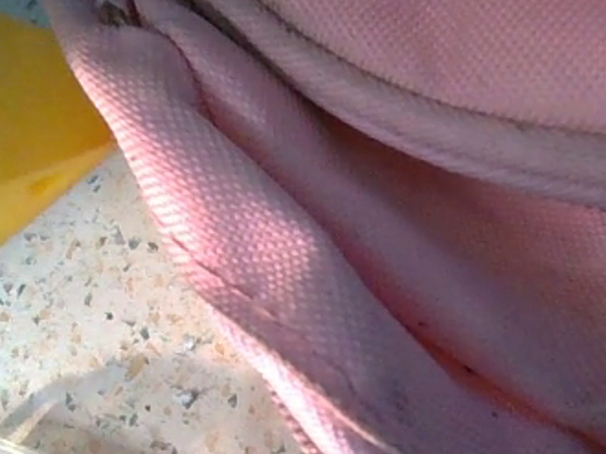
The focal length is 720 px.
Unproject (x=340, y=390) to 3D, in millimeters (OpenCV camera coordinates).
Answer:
(4, 18, 79)

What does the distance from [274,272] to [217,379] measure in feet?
0.23

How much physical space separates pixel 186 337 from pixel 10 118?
6.5 centimetres

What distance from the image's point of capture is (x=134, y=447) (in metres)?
0.15

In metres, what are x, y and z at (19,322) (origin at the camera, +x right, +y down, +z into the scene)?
(-0.065, 0.023, 0.174)

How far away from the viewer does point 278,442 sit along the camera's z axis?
142 mm

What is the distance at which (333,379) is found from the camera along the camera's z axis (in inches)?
3.13

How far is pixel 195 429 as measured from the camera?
0.15 meters

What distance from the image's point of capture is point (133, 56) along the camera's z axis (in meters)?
0.11

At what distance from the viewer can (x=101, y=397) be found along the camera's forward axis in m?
0.16

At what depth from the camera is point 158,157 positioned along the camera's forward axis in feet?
0.32

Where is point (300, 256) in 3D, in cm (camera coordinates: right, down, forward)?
(0.0, 0.4, 8.8)

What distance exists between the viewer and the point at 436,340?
0.320ft

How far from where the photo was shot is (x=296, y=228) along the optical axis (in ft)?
0.30

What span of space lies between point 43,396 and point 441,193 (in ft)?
0.35
